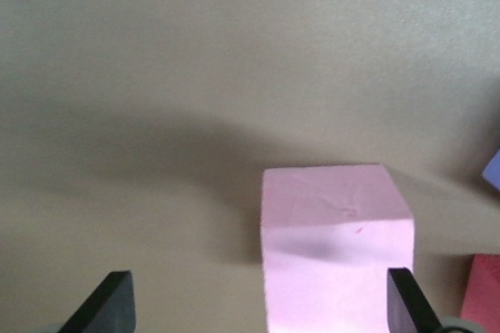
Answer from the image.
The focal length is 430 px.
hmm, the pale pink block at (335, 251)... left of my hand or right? right
